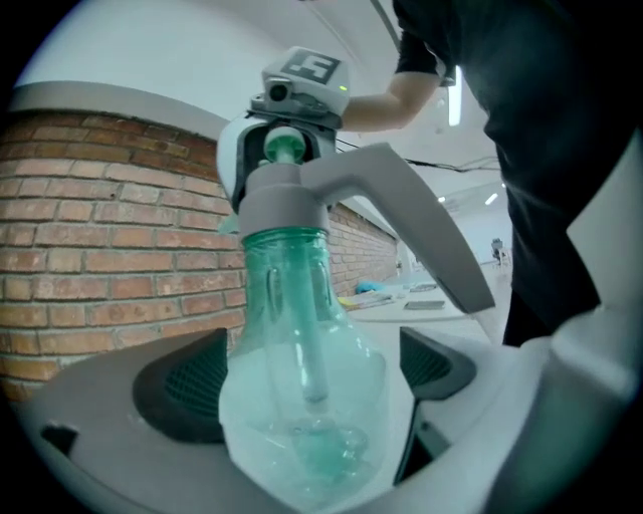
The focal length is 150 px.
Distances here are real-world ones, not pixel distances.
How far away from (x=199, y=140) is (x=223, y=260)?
0.442 metres

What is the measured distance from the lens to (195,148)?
35.6 centimetres

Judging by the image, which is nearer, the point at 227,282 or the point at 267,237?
the point at 267,237

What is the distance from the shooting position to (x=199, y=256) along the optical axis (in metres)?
0.356

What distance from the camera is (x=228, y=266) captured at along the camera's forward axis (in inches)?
16.52

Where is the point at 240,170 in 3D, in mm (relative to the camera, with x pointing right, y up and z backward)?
(-62, 69, -103)

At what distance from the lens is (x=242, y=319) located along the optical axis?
418mm

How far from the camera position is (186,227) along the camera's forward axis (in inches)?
13.21

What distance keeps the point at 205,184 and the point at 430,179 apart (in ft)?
11.955

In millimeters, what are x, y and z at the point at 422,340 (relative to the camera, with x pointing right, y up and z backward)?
(48, -39, -57)

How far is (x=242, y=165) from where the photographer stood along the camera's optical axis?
0.104 m

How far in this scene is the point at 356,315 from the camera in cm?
59.6

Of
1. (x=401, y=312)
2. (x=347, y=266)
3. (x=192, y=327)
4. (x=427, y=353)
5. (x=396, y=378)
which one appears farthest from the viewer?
(x=347, y=266)

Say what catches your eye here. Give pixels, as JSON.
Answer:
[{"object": "spray bottle", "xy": [285, 281]}]

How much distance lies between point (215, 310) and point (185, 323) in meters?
0.089

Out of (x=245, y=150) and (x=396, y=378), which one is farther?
(x=396, y=378)

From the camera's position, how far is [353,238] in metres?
1.206

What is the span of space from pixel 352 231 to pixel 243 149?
1156 millimetres
